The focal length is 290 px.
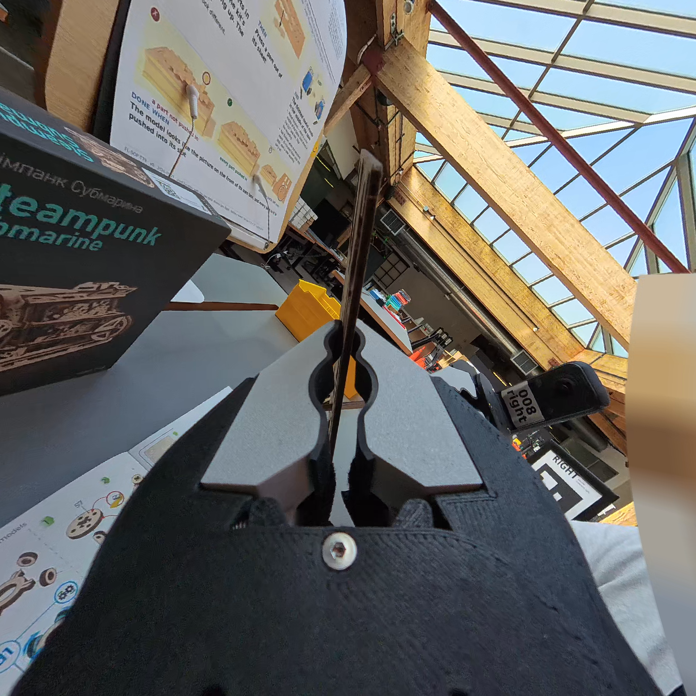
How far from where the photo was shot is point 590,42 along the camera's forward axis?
4073 millimetres

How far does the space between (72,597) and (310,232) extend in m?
4.85

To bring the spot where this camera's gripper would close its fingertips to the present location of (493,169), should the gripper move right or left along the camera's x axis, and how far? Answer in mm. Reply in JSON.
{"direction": "right", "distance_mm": 2009}

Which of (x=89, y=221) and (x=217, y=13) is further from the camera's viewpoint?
(x=217, y=13)

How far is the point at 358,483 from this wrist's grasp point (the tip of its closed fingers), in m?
0.21

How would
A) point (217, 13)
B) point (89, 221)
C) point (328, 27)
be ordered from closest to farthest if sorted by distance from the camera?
point (89, 221) → point (217, 13) → point (328, 27)

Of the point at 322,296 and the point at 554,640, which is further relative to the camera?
the point at 322,296

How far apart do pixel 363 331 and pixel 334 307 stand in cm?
74.3

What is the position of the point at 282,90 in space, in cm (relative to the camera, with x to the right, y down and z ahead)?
(-7.6, -29.7, 33.8)

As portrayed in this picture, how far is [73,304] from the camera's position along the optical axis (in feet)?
0.55

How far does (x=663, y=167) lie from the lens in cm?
475.0

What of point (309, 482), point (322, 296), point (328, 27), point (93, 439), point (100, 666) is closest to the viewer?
point (100, 666)

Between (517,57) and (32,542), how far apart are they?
22.532 feet

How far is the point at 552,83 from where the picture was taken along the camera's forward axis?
477.1cm

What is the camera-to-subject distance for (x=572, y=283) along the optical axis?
4.08 metres

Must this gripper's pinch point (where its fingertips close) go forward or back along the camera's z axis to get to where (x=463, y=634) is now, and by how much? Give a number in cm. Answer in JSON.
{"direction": "back", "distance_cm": 11.1}

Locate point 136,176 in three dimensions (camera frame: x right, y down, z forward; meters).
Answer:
(-0.108, -0.087, 0.148)

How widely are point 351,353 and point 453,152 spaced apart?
5.00 meters

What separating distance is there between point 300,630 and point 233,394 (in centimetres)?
6.1

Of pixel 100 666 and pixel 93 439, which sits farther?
pixel 93 439

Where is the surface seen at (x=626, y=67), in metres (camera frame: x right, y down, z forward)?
(4.042, -4.063, 4.231)

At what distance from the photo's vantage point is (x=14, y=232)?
115 millimetres

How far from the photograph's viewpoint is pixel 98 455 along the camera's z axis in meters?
0.21

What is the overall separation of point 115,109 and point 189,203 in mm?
98

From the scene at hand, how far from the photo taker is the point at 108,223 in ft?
0.47

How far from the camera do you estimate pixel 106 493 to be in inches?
7.12

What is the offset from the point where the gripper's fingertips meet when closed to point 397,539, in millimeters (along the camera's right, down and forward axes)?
(9, 48, -101)
